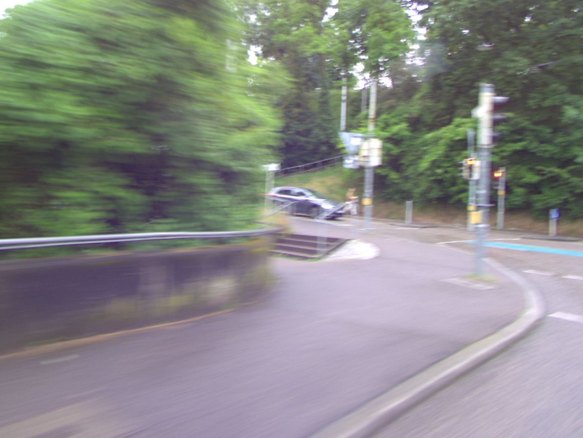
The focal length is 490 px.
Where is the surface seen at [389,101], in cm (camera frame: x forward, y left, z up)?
(3390, -651, 772)

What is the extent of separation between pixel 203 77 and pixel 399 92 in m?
32.6

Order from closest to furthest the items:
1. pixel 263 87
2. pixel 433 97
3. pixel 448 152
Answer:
pixel 263 87, pixel 448 152, pixel 433 97

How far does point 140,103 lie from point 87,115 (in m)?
1.15

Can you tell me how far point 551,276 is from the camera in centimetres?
963

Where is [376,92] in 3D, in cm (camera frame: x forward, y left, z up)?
(3449, -577, 847)

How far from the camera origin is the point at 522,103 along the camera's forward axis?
2896 centimetres

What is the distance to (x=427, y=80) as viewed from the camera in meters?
35.4

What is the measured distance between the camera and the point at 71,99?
14.3 feet

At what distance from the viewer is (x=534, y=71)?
27592mm

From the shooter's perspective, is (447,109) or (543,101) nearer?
(543,101)

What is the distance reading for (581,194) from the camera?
28.4 m

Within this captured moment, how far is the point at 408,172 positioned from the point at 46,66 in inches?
1215

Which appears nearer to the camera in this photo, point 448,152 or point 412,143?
point 448,152

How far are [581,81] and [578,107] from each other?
781 cm

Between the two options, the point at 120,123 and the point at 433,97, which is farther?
the point at 433,97

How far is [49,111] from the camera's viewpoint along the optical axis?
402cm

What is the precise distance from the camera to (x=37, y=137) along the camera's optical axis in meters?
4.65

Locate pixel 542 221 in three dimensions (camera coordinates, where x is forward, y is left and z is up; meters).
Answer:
(29.10, -13.58, -0.07)

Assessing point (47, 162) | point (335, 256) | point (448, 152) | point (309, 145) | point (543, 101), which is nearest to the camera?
point (47, 162)

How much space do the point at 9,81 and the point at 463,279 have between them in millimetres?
7171

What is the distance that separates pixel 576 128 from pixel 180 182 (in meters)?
28.4

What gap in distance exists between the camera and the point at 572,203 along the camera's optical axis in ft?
92.6
